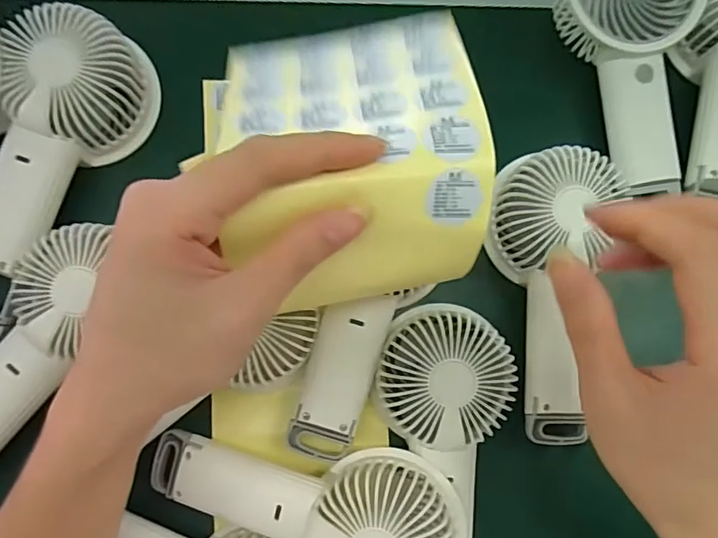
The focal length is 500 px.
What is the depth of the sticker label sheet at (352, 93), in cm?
21.9
